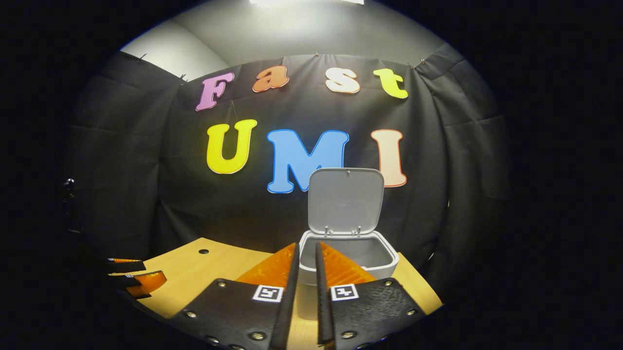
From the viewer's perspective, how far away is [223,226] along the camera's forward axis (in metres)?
0.653

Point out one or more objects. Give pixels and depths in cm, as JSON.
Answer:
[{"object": "garbage bin", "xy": [369, 249], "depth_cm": 37.7}]

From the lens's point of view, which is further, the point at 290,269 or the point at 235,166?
the point at 235,166

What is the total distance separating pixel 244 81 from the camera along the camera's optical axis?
2.162 ft

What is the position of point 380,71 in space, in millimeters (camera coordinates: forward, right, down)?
(617, 443, -724)

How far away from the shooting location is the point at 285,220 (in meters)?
0.636

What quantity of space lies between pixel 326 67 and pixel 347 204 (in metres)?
0.830

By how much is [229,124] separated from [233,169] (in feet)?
0.852

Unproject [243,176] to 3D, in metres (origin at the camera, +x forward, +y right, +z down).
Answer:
(0.649, -0.274, -0.015)

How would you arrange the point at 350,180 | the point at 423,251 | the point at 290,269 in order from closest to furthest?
1. the point at 290,269
2. the point at 350,180
3. the point at 423,251

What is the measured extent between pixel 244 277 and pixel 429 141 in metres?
0.897

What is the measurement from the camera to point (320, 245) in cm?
14.3

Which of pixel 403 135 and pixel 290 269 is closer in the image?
pixel 290 269

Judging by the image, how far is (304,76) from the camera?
0.646m

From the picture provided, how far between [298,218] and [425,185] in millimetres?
630

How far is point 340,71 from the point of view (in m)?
0.642

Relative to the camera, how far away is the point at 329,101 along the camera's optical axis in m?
0.636

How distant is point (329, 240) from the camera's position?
0.396 metres
